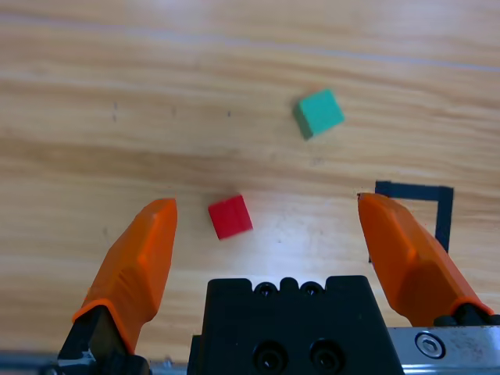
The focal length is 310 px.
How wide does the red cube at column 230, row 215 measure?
About 0.039m.
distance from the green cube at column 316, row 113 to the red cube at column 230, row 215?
Roughly 0.147m.
